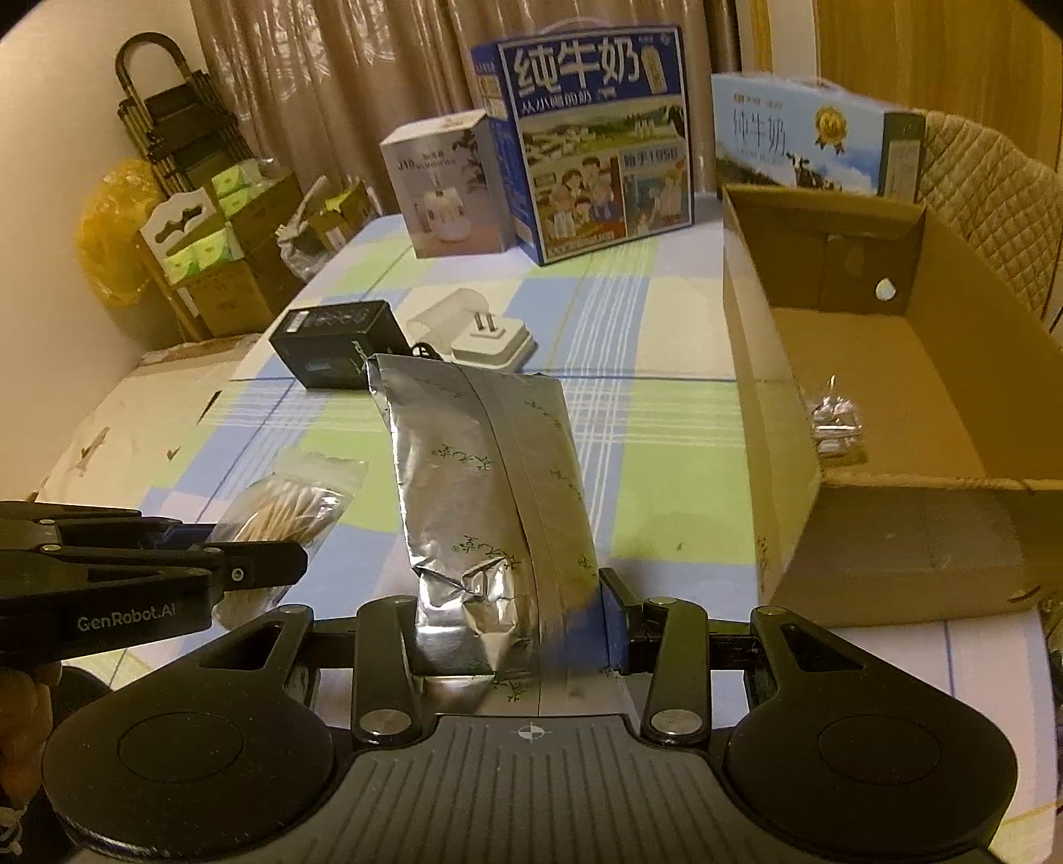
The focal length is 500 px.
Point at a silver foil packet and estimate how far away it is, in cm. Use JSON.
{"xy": [499, 544], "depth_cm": 12.2}
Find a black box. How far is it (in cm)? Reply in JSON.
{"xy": [326, 346], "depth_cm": 42.8}
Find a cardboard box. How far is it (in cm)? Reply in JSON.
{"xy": [947, 517], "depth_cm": 14.9}
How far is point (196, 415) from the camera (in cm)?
103.0
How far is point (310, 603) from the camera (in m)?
0.311
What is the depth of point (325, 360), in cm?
44.5
